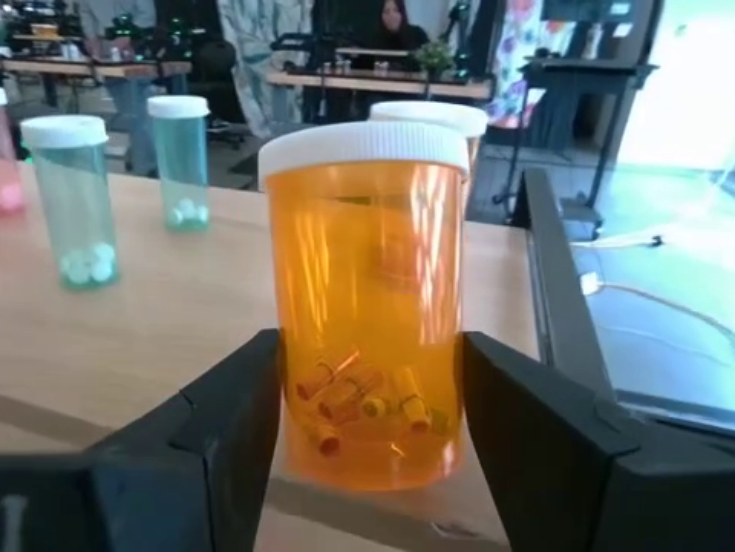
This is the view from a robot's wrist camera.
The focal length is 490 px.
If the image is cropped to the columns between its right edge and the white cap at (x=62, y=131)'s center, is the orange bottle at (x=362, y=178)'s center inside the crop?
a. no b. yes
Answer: b
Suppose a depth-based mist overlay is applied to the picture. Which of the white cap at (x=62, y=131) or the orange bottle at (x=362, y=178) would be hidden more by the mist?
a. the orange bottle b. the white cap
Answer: b
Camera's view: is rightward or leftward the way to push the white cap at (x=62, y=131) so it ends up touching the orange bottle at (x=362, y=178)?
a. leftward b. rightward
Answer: b
